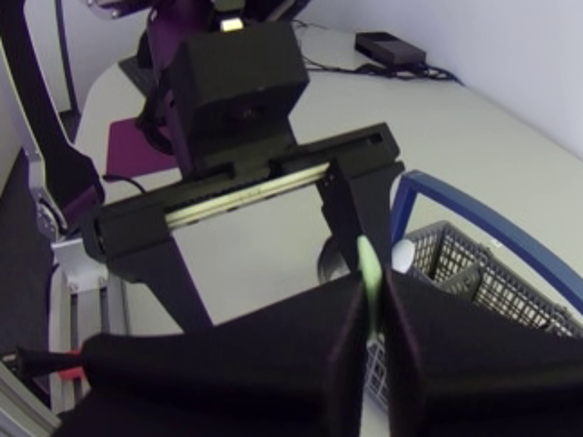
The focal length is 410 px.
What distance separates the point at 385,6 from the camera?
1.274 m

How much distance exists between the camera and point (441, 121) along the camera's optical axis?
33.15 inches

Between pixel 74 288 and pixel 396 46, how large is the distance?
105.8cm

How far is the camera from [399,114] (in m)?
0.869

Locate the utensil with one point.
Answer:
(365, 268)

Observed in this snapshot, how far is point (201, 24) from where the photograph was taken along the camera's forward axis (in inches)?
7.32

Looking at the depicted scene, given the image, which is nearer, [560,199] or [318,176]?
[318,176]

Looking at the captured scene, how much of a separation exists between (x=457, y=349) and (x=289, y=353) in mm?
22

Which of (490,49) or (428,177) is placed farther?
(490,49)

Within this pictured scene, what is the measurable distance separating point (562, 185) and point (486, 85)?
0.414m

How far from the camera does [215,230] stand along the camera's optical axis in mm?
586

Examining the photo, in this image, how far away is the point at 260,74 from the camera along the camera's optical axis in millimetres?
134

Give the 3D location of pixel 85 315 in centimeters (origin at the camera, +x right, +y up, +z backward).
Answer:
(-23.8, -11.3, -41.7)

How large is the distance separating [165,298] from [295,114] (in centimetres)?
75.2

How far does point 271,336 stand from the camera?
0.187ft

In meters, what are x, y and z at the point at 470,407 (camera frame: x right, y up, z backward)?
(0.018, -0.021, -0.038)

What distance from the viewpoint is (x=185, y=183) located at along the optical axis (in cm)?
17.7

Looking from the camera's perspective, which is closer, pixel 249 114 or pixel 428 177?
pixel 249 114
